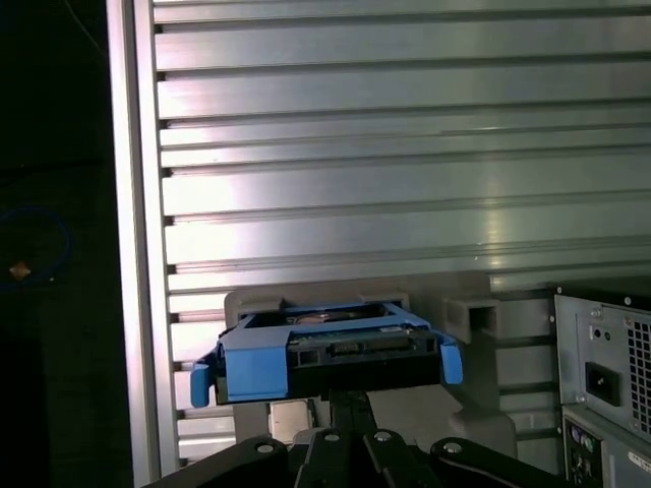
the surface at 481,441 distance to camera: 0.190 m
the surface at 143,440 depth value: 0.323 m
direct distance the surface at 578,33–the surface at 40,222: 1.236 m
